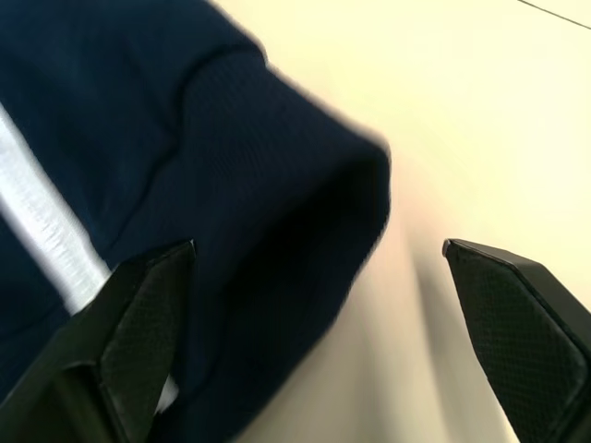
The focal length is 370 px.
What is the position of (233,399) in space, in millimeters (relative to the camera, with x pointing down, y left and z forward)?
(45, 14, 91)

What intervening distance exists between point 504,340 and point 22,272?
12.9 centimetres

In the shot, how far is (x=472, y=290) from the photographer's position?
88 millimetres

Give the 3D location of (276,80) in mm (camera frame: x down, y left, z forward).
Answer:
(-32, 3, 84)

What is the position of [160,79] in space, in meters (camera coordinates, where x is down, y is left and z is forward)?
(-0.037, 0.034, 0.095)

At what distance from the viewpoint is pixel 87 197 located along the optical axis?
0.110 m

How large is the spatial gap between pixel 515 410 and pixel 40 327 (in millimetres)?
120

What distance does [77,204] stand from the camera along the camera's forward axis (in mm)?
111

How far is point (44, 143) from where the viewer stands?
0.116 m

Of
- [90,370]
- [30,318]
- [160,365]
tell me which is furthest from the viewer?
[30,318]

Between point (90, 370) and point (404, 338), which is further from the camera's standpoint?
point (404, 338)

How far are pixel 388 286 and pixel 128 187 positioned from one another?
8.3 cm

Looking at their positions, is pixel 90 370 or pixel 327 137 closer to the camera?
pixel 90 370

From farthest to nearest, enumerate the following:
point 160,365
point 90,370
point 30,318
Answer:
point 30,318
point 160,365
point 90,370

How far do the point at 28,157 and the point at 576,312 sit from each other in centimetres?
14.9

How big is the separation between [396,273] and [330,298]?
31mm

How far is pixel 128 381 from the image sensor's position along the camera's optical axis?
2.42 inches

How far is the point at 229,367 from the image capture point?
0.299 feet

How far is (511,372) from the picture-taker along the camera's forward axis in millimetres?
71

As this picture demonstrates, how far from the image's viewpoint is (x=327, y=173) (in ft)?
0.247

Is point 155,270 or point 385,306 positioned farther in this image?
point 385,306

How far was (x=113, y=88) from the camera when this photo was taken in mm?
106
